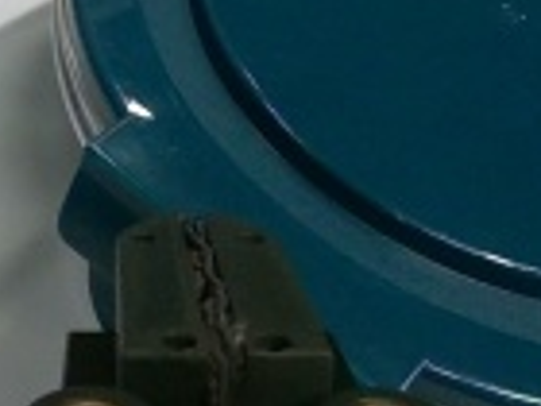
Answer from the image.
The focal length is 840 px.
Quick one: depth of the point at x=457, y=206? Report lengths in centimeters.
12.3 centimeters

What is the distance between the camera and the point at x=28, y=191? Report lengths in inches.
7.2 inches

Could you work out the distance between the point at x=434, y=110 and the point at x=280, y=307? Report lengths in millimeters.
65 millimeters

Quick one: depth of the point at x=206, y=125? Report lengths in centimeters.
12.2 centimeters

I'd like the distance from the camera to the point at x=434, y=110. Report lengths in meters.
0.140 meters

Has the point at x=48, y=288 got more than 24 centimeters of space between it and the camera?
nope

